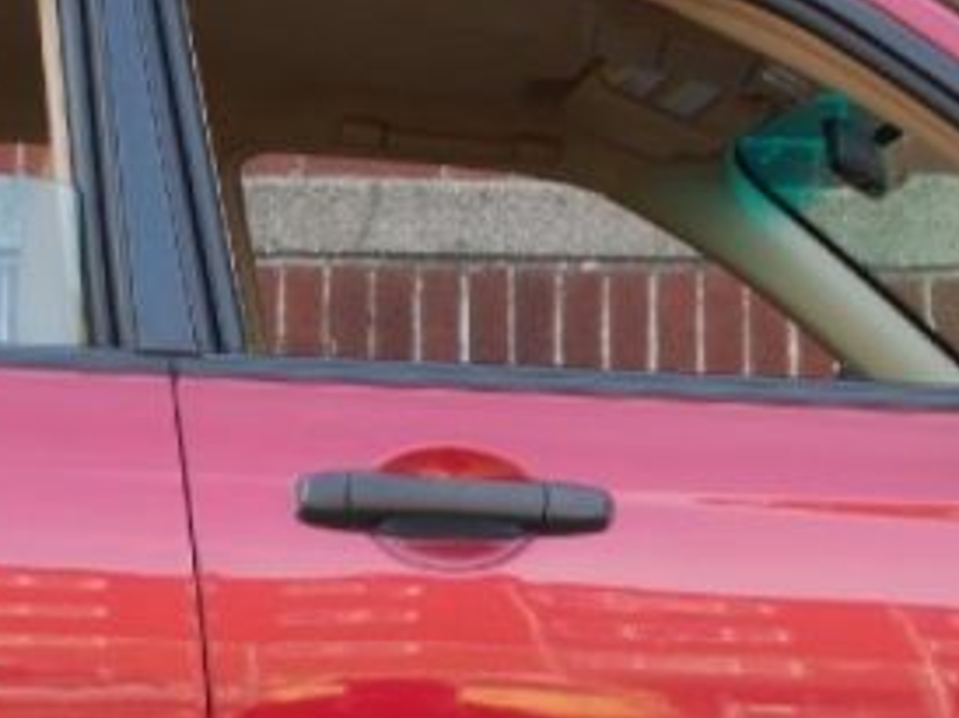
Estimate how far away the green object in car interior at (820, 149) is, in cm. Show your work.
Opposite edges: (734, 157), (904, 143)
Physical size: about 19.5 cm
Size in the image = sqrt((904 - 734)^2 + (157 - 143)^2) = 171 px
Focal length: about 2950 px
Depth = focal length * physical size / size in the image = 2950 * 19.5 / 171 = 336.4 cm
